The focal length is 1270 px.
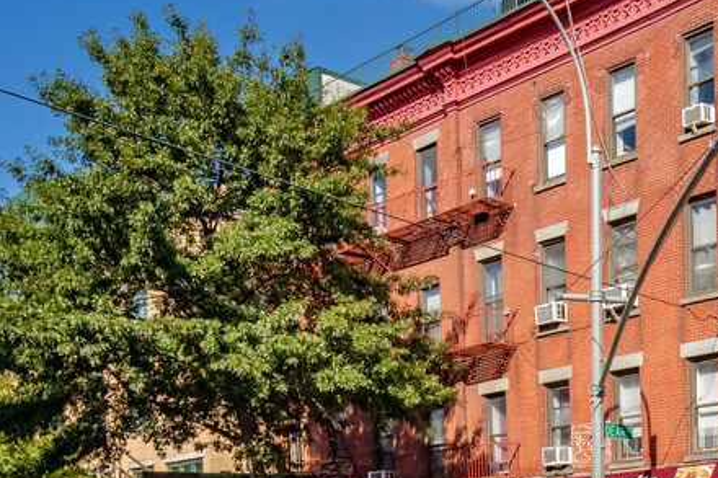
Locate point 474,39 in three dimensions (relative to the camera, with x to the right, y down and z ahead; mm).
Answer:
(2758, -4761, 30633)

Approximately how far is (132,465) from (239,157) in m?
24.3

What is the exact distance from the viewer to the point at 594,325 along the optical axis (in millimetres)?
19965

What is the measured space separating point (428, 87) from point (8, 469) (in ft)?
54.4

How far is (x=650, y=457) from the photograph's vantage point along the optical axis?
2528 cm

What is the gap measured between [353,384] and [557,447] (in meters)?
6.23

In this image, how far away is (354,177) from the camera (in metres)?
26.6

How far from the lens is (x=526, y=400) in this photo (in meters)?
28.3

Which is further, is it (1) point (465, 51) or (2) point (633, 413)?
(1) point (465, 51)

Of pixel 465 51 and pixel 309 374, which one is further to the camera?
pixel 465 51

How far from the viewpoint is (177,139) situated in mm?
24065

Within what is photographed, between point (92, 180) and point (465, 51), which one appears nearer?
point (92, 180)

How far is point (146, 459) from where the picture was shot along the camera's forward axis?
45637mm

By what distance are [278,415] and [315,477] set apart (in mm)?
8550

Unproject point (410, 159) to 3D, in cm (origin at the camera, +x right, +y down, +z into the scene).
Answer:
(133, -206, 3290)

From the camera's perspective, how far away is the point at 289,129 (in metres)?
24.6

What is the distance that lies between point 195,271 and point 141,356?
6.03 feet

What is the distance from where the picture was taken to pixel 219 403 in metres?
25.8

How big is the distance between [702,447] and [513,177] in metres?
8.11

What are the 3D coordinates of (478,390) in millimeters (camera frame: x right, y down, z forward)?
(2803, 3547, 29495)

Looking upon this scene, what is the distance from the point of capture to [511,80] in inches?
1181
